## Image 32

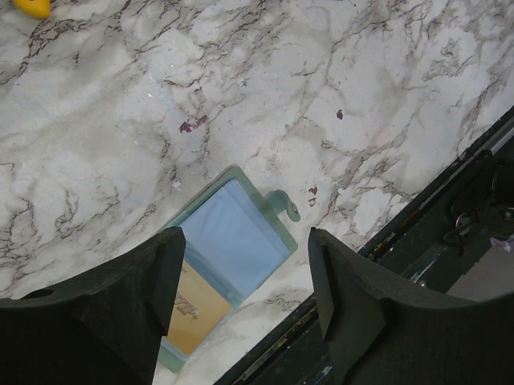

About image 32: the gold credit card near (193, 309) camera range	26.3 centimeters
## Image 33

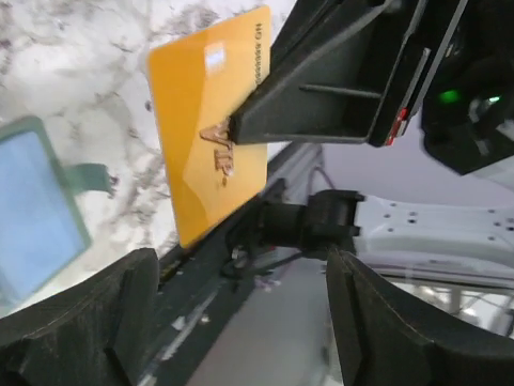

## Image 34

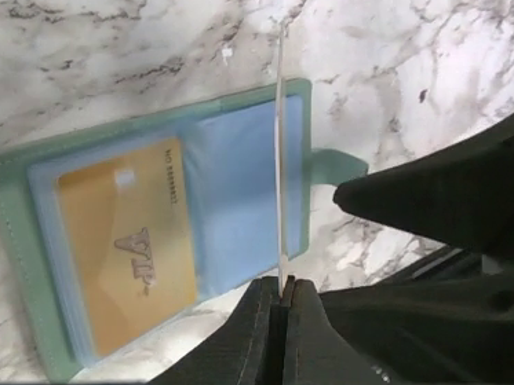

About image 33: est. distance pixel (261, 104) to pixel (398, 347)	10.7 centimeters
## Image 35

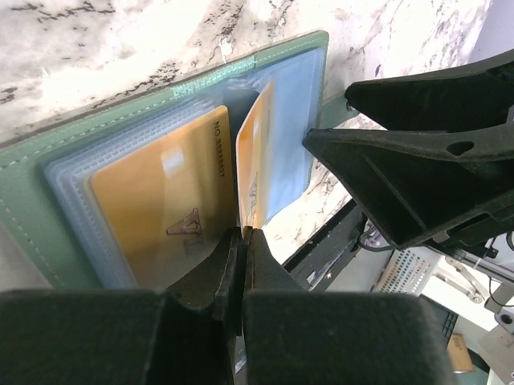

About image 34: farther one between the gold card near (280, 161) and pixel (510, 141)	the gold card near (280, 161)
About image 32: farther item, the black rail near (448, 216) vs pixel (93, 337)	the black rail near (448, 216)
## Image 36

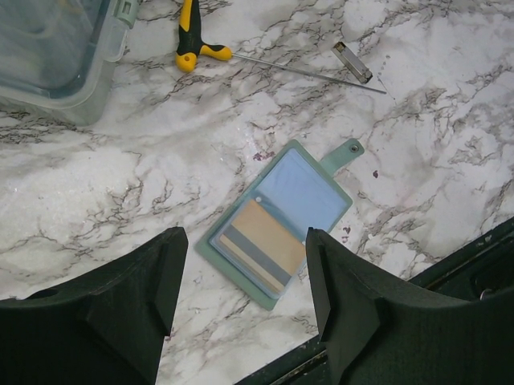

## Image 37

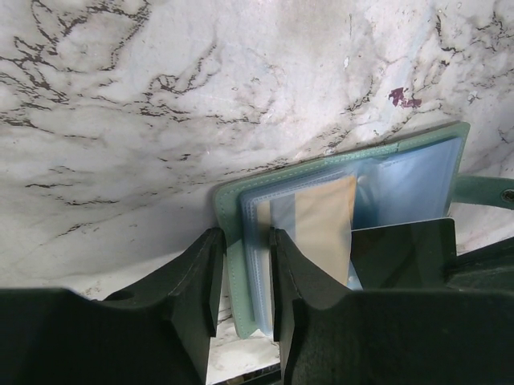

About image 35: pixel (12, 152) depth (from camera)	7.9 centimeters
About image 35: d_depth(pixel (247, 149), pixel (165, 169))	2.6 centimeters
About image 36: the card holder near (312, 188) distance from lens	34.6 centimeters
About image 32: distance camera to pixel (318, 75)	29.4 centimeters
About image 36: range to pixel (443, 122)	42.6 centimeters
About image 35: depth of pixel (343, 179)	18.0 centimeters
